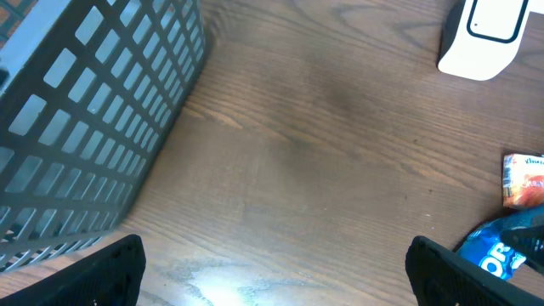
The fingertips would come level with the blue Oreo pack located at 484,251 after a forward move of 18.7 centimeters.
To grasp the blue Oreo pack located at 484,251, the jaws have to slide right.
